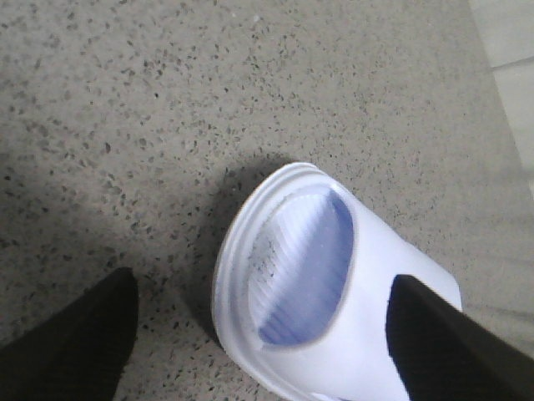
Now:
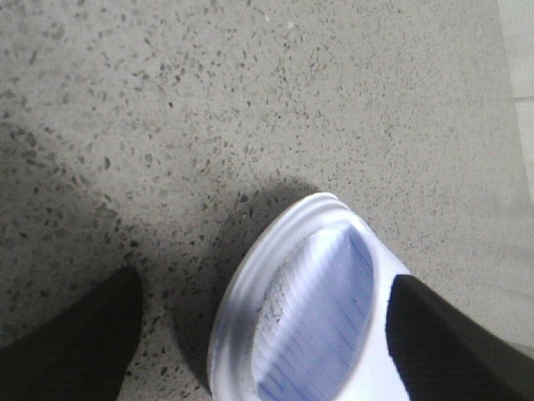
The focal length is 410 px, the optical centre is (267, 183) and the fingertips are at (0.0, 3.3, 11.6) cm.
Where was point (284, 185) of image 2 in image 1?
[268, 160]
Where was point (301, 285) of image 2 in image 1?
[290, 245]
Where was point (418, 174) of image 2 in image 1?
[398, 145]
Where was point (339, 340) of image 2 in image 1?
[328, 291]
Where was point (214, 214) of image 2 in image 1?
[206, 188]
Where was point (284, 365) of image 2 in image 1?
[280, 314]
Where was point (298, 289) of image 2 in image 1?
[288, 248]
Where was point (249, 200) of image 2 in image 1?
[236, 175]
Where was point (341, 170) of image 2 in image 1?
[321, 144]
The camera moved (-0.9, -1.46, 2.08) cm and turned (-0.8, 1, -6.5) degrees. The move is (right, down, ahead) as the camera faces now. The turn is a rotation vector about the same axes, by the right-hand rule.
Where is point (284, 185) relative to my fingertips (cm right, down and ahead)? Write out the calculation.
In image 1: (268, 160)
Lens distortion: small
Corrected for the turn = (268, 160) rotated by (0.8, -1, 6.5) degrees = (264, 154)
Disparity in y = 154 - 185 = -31 px
Pixels from centre = 154 - 183 = -29 px
Depth = (focal length * move down - pixels from centre * move ahead) / disparity = (410 * (-1.46) - (-29) * 2.08) / (-31) = (-598.6 - (-60.32)) / (-31) = -538.28 / (-31) = 17.4 cm
Right of the camera = (x - centre x) * depth / focal length = (284 - 267) * 17.4 / 410 = 0.7 cm
Down from the camera = (y - centre y) * depth / focal length = (185 - 183) * 17.4 / 410 = 0.1 cm
Offset = (right, down, depth) - fingertips = (0.7, 0.1, 17.4) - (0.0, 3.3, 11.6) = (0.7, -3.2, 5.8) cm
If I closed now, would that point be between the fingertips? no
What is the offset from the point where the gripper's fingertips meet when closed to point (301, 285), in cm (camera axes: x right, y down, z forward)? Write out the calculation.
In image 1: (290, 245)
Lens distortion: small
Corrected for the turn = (290, 245) rotated by (0.8, -1, 6.5) degrees = (276, 241)
Disparity in y = 241 - 285 = -44 px
Pixels from centre = 241 - 183 = 58 px
Depth = (focal length * move down - pixels from centre * move ahead) / disparity = (410 * (-1.46) - 58 * 2.08) / (-44) = (-598.6 - 120.64) / (-44) = -719.24 / (-44) = 16.3 cm
Right of the camera = (x - centre x) * depth / focal length = (301 - 267) * 16.3 / 410 = 1.4 cm
Down from the camera = (y - centre y) * depth / focal length = (285 - 183) * 16.3 / 410 = 4.1 cm
Offset = (right, down, depth) - fingertips = (1.4, 4.1, 16.3) - (0.0, 3.3, 11.6) = (1.4, 0.8, 4.7) cm
If I closed now, would that point be between the fingertips? no
